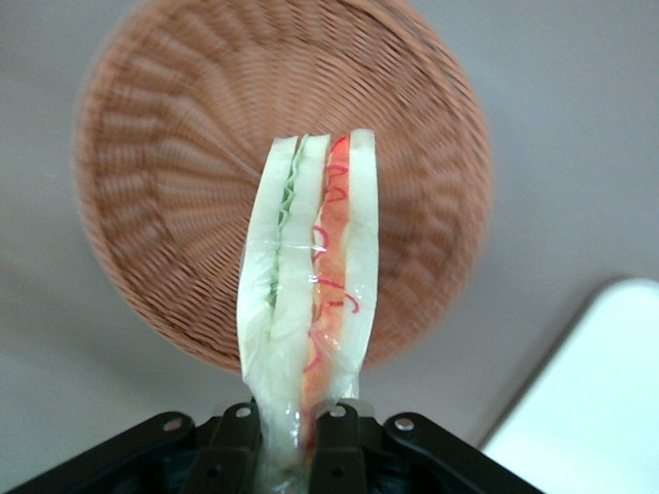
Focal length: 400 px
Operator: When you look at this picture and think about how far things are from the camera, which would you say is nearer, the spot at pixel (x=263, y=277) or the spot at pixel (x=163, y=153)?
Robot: The spot at pixel (x=263, y=277)
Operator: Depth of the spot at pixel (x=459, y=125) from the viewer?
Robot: 9.8 inches
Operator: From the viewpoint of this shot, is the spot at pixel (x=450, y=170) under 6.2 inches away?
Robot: No
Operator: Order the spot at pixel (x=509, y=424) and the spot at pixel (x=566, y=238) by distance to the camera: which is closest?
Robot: The spot at pixel (x=566, y=238)
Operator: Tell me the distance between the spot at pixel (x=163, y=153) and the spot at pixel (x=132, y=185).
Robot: 1.4 inches
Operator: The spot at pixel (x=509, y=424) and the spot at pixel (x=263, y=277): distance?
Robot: 13.3 inches
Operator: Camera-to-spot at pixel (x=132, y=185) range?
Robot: 12.4 inches
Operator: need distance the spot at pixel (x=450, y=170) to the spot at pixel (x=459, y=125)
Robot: 1.4 inches
